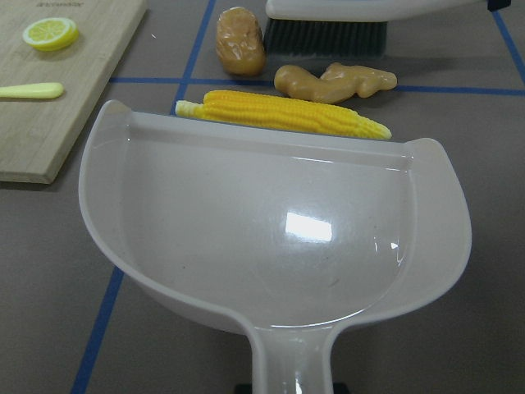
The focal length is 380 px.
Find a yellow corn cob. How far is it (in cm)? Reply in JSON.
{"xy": [256, 110], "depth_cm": 35.0}
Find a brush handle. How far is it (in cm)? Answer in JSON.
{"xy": [46, 89], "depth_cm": 42.0}
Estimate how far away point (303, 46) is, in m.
0.476
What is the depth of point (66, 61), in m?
0.462
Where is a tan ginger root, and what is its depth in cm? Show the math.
Pixel: (341, 81)
Opposite edges: (274, 82), (396, 82)
Size in the image = 396 - 274 = 122 px
True size ~ 13.3 cm
Distance from the camera = focal length * true size / size in the image = 380 * 13.3 / 122 = 41.4 cm
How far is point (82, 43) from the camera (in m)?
0.484
